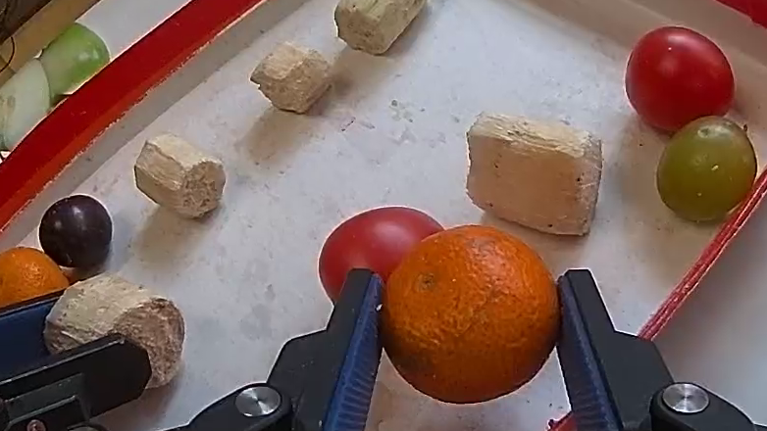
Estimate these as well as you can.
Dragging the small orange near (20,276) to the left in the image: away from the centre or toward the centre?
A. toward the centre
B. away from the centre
B
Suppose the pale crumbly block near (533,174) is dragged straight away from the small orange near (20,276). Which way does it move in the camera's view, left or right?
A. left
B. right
B
